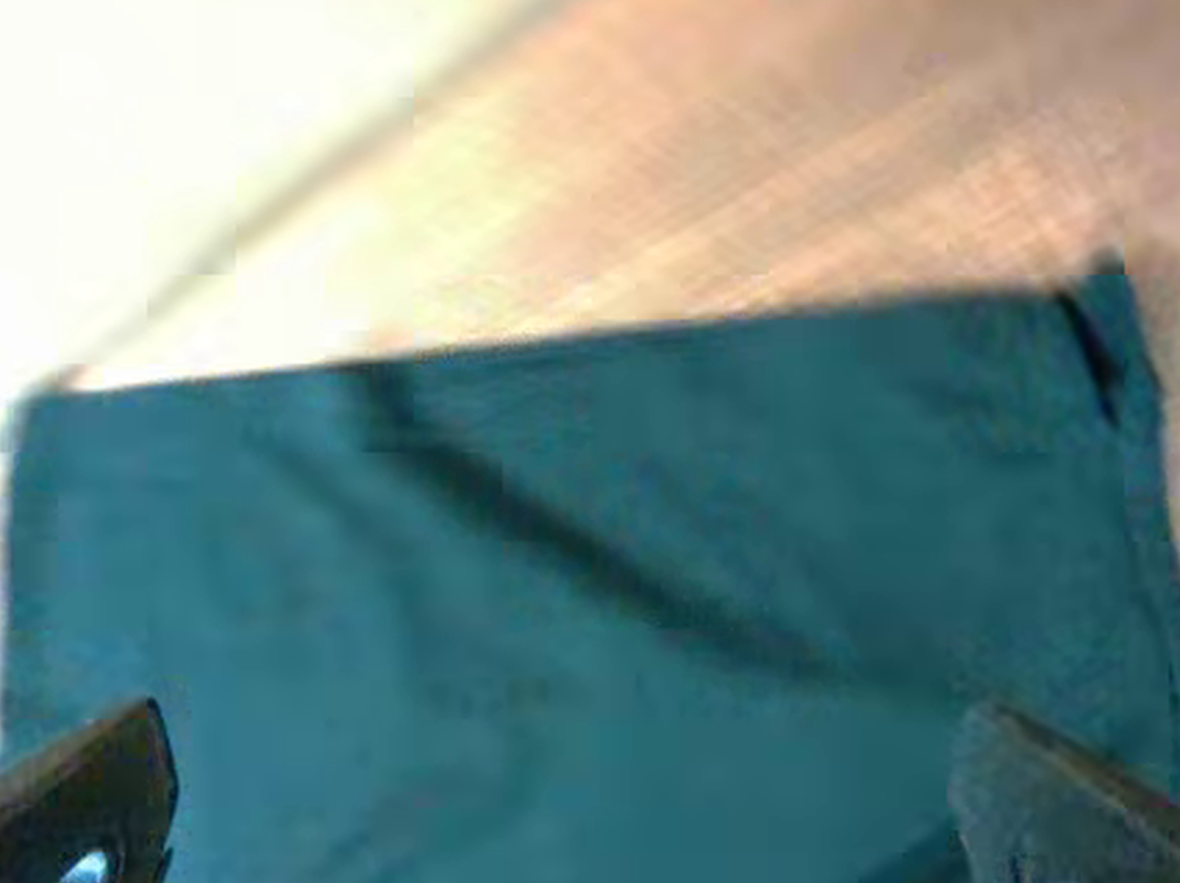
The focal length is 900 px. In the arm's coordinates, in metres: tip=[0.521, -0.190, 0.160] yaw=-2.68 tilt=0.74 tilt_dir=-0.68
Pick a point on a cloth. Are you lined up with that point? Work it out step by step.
Cloth: at (565, 609)
Going straight down, the gripper lands at: (802, 674)
Error right in the picture ≈ -0.071 m
Error up in the picture ≈ 0.016 m
Picture right, in the arm's axes = (cos(yaw), sin(yaw)) = (cos(-2.68), sin(-2.68)) = (-0.895, -0.445)
Picture up, in the arm's axes = (-sin(yaw), cos(yaw)) = (0.445, -0.895)
Move = error right × picture right + error up × picture up = -0.071 × (-0.895, -0.445) + 0.016 × (0.445, -0.895) = (0.071, 0.017) m
Goal = tip + move = (0.521, -0.190) + (0.071, 0.017) = (0.592, -0.173) m
Distance to move = √(0.071² + 0.017²) = 0.073 m
Lined up (within 0.02 m)? 0.073 ≥ 0.02, so no
